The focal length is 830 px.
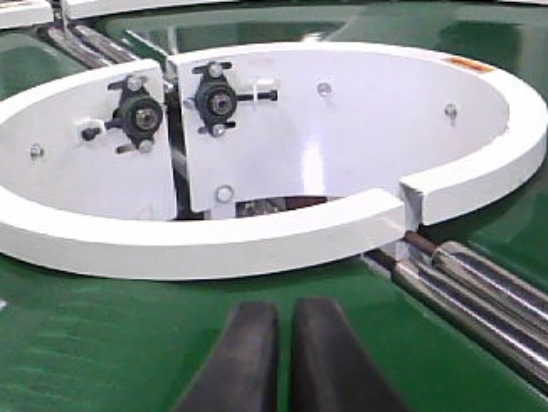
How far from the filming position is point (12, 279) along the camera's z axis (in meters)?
0.671

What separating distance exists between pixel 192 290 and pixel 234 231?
55 mm

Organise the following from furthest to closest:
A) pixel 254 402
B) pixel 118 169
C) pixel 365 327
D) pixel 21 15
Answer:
pixel 21 15, pixel 118 169, pixel 365 327, pixel 254 402

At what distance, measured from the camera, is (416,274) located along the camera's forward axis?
654 millimetres

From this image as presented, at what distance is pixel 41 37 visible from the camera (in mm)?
1451

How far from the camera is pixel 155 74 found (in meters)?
1.099

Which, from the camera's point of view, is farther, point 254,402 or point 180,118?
point 180,118

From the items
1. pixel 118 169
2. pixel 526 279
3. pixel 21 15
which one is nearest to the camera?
pixel 526 279

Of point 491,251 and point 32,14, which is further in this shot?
point 32,14

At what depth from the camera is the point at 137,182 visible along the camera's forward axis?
1129 millimetres

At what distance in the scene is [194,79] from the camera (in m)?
1.129

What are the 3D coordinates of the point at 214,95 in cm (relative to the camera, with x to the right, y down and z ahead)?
(-8.2, -15.2, 113.0)

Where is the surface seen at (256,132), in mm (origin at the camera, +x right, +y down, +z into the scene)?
(-25, -105, 1180)

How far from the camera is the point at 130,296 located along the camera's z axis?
0.636 metres

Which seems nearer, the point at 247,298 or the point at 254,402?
the point at 254,402

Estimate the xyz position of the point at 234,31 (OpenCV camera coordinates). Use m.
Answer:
(-0.070, -0.309, 1.456)

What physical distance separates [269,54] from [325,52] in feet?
0.256

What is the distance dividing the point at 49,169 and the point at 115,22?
62.1 centimetres

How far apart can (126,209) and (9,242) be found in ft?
1.431

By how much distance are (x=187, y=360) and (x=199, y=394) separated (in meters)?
0.480

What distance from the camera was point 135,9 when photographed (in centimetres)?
160.2

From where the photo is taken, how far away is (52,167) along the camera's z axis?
1005 millimetres
